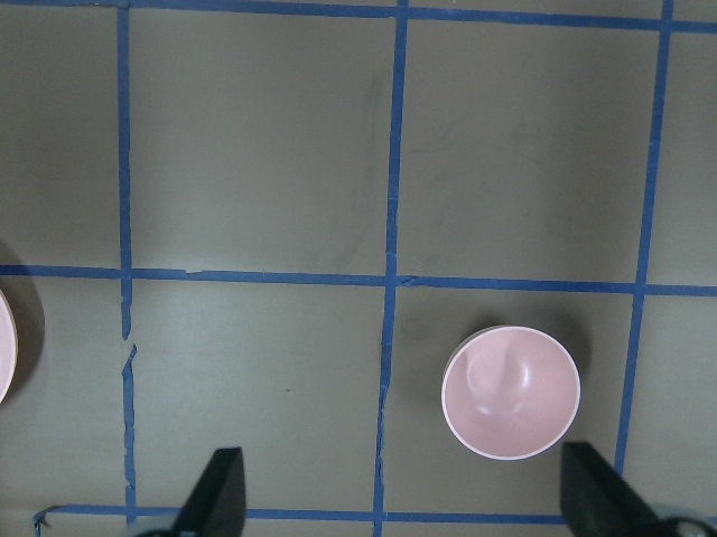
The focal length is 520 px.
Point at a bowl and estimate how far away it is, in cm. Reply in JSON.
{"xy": [511, 380], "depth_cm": 49.4}
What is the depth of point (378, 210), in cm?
47.1
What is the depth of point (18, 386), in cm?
48.6
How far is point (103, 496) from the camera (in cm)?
50.4
